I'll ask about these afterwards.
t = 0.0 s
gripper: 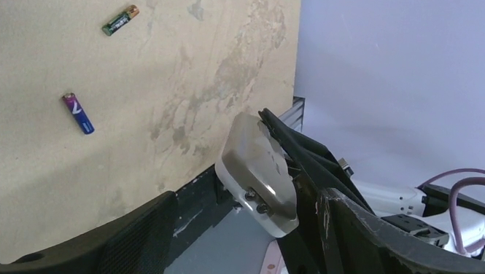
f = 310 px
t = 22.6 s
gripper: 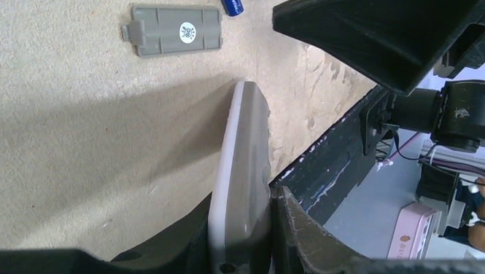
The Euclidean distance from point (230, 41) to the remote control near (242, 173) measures eleven centimetres.
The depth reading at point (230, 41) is twenty centimetres.
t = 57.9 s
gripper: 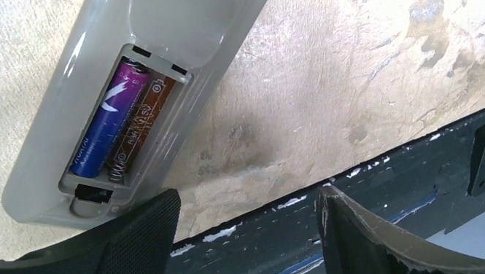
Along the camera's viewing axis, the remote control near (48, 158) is eleven centimetres out.
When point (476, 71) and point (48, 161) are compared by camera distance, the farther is point (476, 71).
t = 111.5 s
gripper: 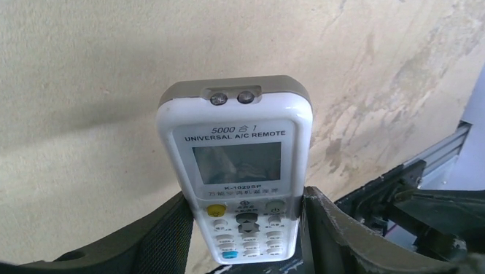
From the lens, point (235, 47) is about twenty centimetres away.
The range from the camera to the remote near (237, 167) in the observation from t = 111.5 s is eleven centimetres.
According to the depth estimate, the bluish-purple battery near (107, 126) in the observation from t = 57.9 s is eleven centimetres from the camera.
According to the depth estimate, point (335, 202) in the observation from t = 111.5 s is thirty-nine centimetres from the camera.
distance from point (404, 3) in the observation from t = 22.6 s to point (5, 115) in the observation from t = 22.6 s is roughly seventeen centimetres
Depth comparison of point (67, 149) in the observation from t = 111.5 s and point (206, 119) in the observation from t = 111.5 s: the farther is point (67, 149) in the observation from t = 111.5 s.
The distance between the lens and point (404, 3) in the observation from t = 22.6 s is thirteen centimetres.
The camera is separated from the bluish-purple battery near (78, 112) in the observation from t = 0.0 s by thirty-one centimetres.
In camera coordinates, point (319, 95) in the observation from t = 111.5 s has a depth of twenty-seven centimetres.
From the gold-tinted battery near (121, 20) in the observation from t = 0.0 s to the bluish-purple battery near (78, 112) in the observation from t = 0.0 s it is ten centimetres.
